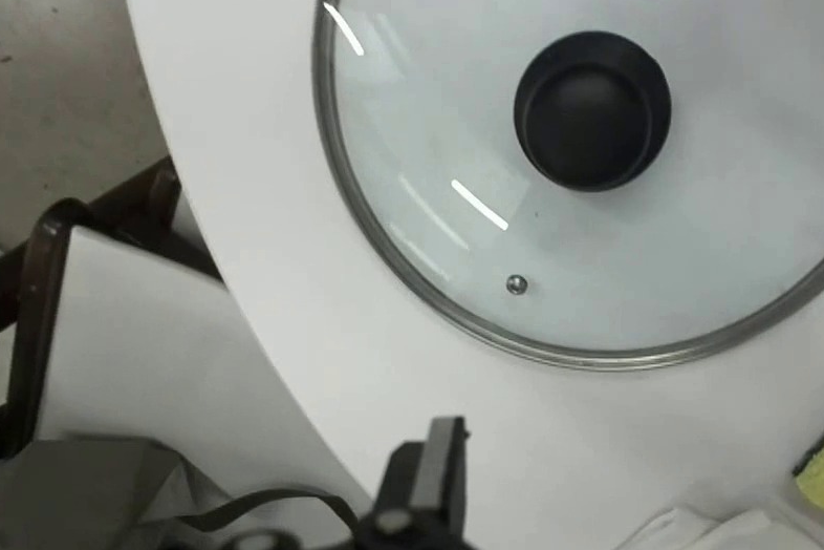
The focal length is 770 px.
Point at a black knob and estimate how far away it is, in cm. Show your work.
Pixel: (592, 93)
Edge pixels: (592, 32), (592, 190)
Size in the image = 190 − 32 = 158 px
Real size ≈ 5.7 cm
Depth = focal length × real size / size in the image = 770 × 5.7 / 158 = 27.8 cm
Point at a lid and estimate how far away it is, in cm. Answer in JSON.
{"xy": [621, 149], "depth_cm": 27.9}
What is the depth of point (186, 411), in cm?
67.7
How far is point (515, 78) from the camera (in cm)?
32.7
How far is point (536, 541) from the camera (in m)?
0.447
